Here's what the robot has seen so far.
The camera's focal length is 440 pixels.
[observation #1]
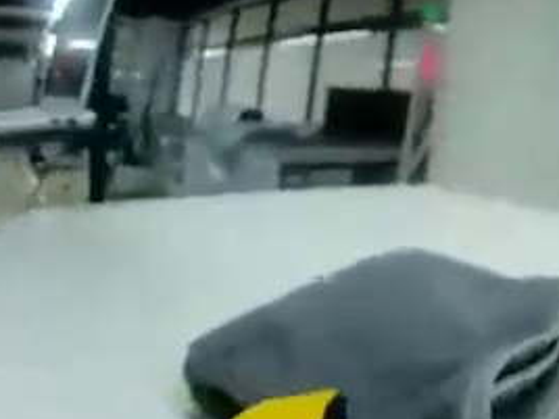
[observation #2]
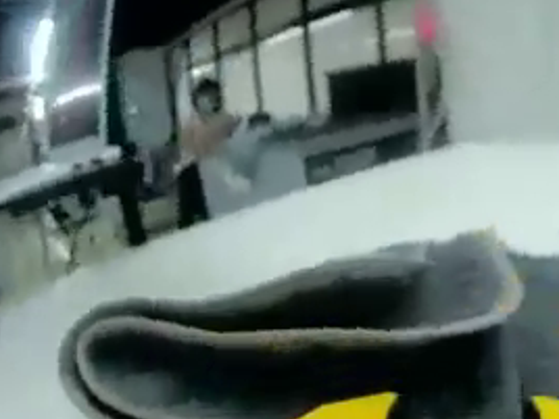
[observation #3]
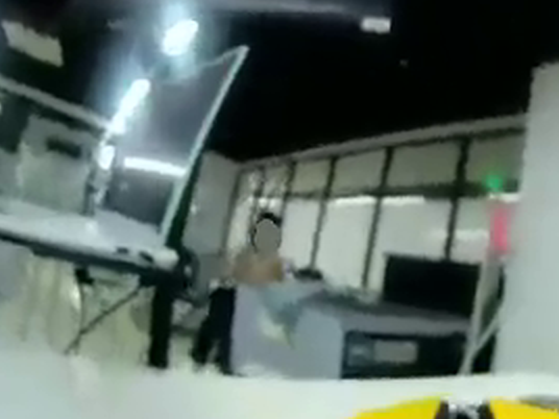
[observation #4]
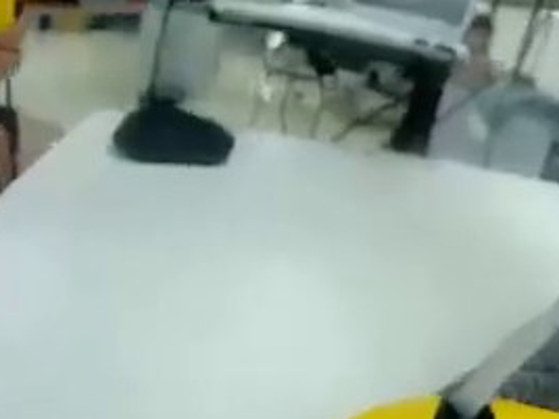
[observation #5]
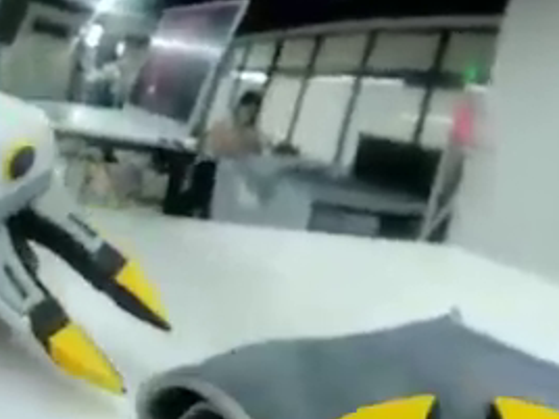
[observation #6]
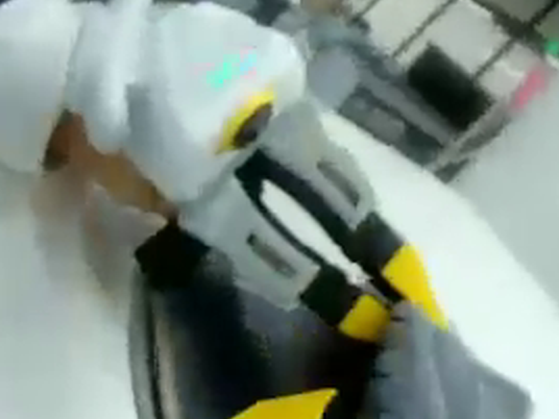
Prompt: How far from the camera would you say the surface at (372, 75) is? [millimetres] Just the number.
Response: 2320

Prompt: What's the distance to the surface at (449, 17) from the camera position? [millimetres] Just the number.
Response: 4092

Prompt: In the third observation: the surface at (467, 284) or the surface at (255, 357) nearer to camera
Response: surface at (255, 357)

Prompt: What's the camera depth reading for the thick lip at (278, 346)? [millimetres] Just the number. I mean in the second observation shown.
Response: 145

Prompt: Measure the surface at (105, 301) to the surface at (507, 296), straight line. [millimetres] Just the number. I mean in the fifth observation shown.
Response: 625

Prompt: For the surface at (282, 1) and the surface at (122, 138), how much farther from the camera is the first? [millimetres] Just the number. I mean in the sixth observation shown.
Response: 467

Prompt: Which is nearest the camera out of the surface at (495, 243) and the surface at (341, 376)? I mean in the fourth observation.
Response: surface at (341, 376)

